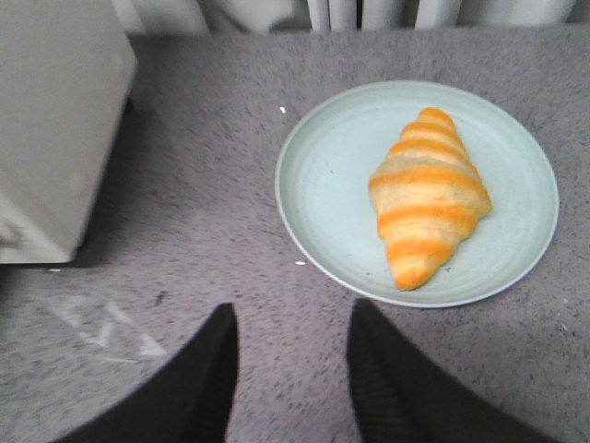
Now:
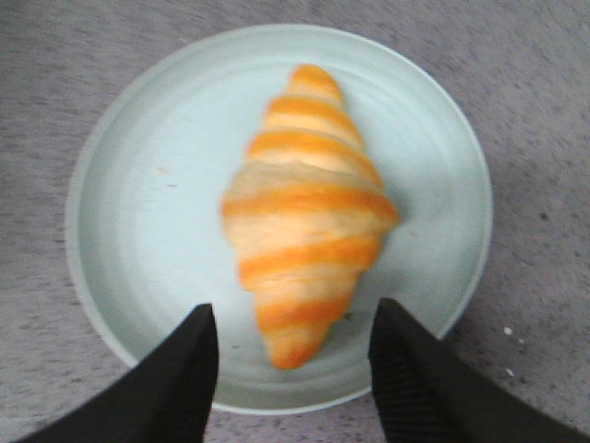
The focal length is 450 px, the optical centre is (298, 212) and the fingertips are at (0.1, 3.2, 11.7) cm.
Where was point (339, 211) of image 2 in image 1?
[454, 186]
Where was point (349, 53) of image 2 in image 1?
[461, 105]
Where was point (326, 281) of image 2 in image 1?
[441, 231]
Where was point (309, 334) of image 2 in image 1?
[425, 264]
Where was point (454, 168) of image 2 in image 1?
[533, 185]
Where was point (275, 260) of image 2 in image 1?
[408, 212]
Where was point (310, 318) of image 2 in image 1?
[428, 253]
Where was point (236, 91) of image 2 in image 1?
[378, 121]
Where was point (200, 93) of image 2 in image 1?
[355, 119]
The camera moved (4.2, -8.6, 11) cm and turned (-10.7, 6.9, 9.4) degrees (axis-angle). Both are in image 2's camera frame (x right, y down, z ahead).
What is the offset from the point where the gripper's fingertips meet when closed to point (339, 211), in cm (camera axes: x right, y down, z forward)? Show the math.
Match in image 1: (454, 186)
Lens distortion: small
Without the rotation = (454, 186) rotated by (10.7, -6.9, -9.4) degrees = (386, 81)
Disparity in y = 81 − 211 = -130 px
Pixels from centre = 81 − 212 = -131 px
Depth = (focal length × move down − pixels from centre × move ahead) ÷ disparity = (450 × (-8.6) − (-131) × 11) ÷ (-130) = (-3870 − (-1441)) ÷ (-130) = -2429 ÷ (-130) = 18.7 cm
Right of the camera = (x − centre x) × depth ÷ focal length = (339 − 298) × 18.7 ÷ 450 = 1.7 cm
Down from the camera = (y − centre y) × depth ÷ focal length = (211 − 212) × 18.7 ÷ 450 = 0.0 cm
From the fingertips = (right, down, depth) − fingertips = (1.7, 0.0, 18.7) − (0.1, 3.2, 11.7) = (1.6, -3.2, 7.0) cm
Between the fingers? no
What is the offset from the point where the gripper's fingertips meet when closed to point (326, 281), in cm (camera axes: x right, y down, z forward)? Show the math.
Match in image 1: (441, 231)
Lens distortion: small
Without the rotation = (441, 231) rotated by (10.7, -6.9, -9.4) degrees = (379, 128)
Disparity in y = 128 − 281 = -153 px
Pixels from centre = 128 − 212 = -84 px
Depth = (focal length × move down − pixels from centre × move ahead) ÷ disparity = (450 × (-8.6) − (-84) × 11) ÷ (-153) = (-3870 − (-924)) ÷ (-153) = -2946 ÷ (-153) = 19.3 cm
Right of the camera = (x − centre x) × depth ÷ focal length = (326 − 298) × 19.3 ÷ 450 = 1.2 cm
Down from the camera = (y − centre y) × depth ÷ focal length = (281 − 212) × 19.3 ÷ 450 = 3.0 cm
From the fingertips = (right, down, depth) − fingertips = (1.2, 3.0, 19.3) − (0.1, 3.2, 11.7) = (1.1, -0.2, 7.6) cm
Between the fingers? no
